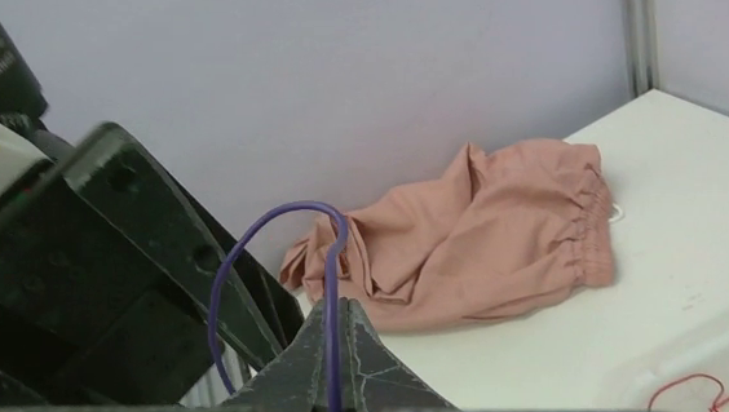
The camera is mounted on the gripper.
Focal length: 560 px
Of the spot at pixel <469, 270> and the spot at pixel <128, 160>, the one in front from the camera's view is the spot at pixel <128, 160>.
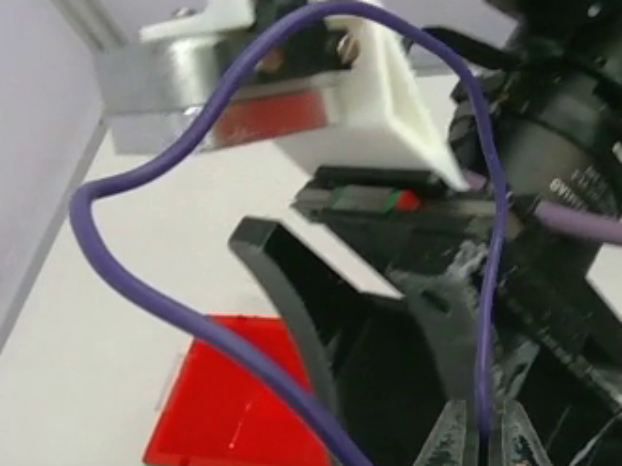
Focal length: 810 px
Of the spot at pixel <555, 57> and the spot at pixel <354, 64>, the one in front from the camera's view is the spot at pixel <354, 64>.
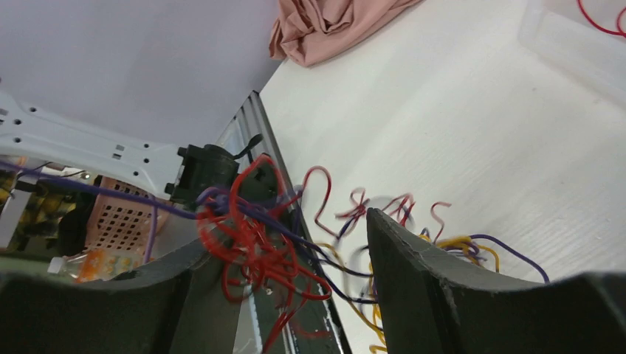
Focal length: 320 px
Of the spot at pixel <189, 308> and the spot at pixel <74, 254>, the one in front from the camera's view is the spot at pixel <189, 308>.
